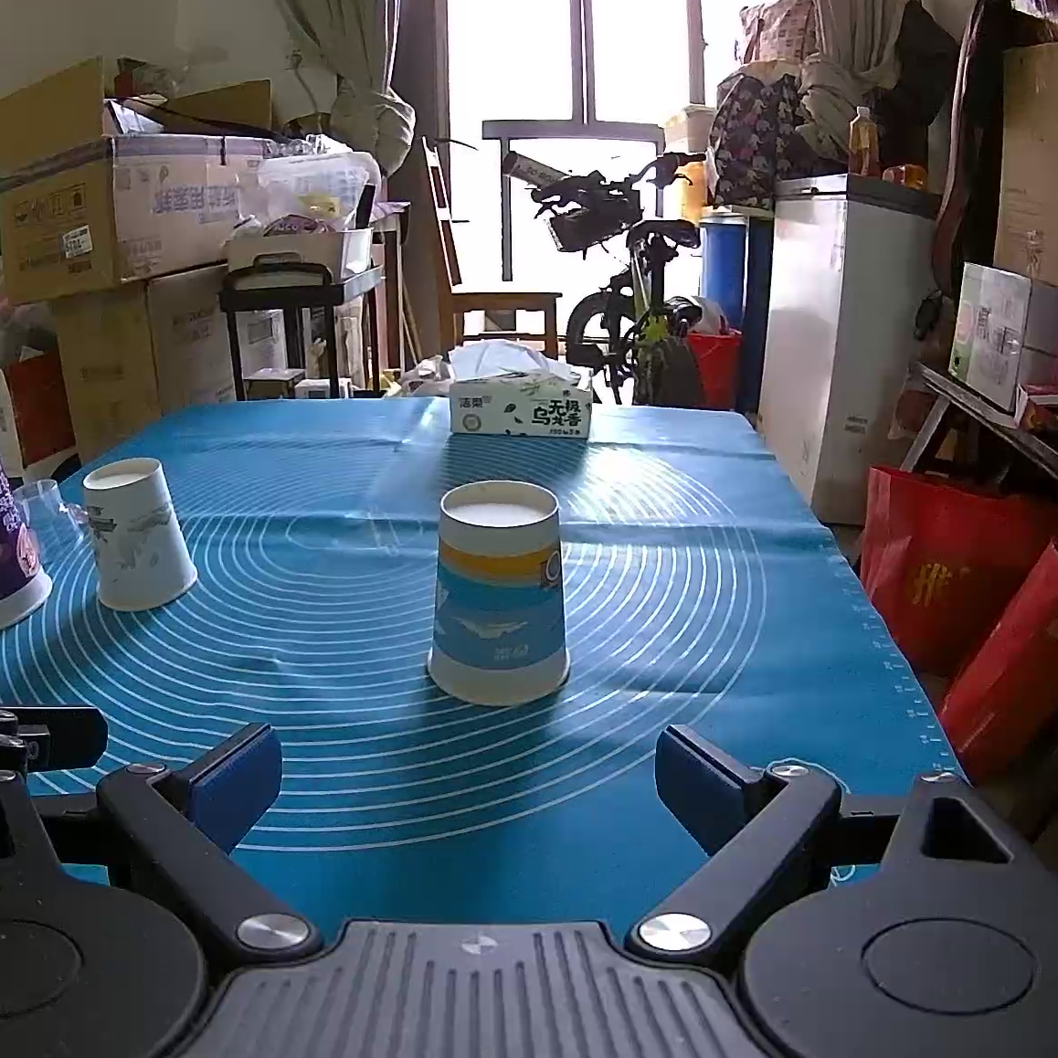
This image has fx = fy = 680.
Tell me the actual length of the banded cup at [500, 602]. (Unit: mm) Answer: 103 mm
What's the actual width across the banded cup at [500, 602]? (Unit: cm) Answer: 5.7 cm
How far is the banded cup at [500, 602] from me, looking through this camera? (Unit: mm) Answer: 289 mm
